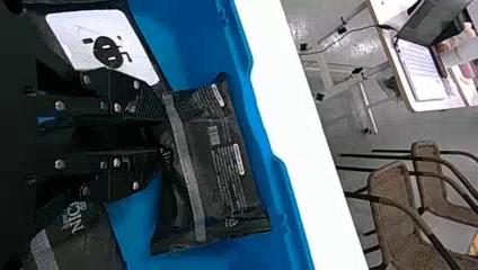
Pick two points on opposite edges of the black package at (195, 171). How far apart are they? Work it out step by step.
Real size ≈ 11.4 cm
Opposite edges: (179, 92), (211, 242)
Size in pixels = √((211 - 179)² + (242 - 92)²) = 153 px
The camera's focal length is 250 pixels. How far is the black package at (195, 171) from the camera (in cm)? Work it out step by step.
Distance from the camera = focal length × real size / size in pixels = 250 × 11.4 / 153 = 18.6 cm
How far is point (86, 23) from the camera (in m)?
0.185
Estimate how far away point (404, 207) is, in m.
0.861
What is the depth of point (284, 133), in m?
0.326
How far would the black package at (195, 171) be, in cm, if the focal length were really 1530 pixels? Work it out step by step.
Distance from the camera = focal length × real size / size in pixels = 1530 × 11.4 / 153 = 114.0 cm
